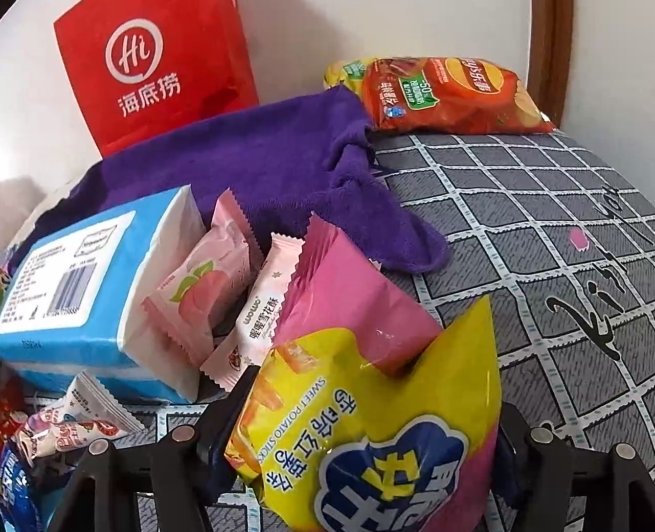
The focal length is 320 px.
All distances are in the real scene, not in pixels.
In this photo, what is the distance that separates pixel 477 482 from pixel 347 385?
48mm

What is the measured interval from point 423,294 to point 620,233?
0.167 meters

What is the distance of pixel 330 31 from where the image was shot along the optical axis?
0.368 metres

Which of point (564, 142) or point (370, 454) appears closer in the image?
point (370, 454)

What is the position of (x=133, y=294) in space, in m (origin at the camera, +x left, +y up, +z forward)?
(0.070, -0.009, 0.096)

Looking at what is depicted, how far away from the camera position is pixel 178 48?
0.869 ft

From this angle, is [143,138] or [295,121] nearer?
[295,121]

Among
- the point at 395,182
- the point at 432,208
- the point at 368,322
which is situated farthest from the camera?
the point at 395,182

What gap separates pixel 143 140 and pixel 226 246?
305mm

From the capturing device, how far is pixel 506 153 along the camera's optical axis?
9.27 inches

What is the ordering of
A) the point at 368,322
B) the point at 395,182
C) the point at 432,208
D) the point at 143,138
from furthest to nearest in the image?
1. the point at 143,138
2. the point at 395,182
3. the point at 432,208
4. the point at 368,322

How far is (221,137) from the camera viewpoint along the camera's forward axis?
31.0 centimetres

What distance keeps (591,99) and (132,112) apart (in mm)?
657

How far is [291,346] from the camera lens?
0.246 feet

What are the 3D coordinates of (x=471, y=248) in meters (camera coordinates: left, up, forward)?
(-0.077, 0.010, 0.156)

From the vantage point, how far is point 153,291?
106 mm

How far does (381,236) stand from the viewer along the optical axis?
15.3cm

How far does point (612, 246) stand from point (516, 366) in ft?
0.414

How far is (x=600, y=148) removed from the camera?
12.87 inches

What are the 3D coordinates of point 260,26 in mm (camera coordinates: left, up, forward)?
(108, 348, 352)

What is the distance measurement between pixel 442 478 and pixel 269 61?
503 millimetres

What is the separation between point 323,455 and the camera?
0.059 metres

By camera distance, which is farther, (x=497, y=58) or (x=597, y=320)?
(x=497, y=58)
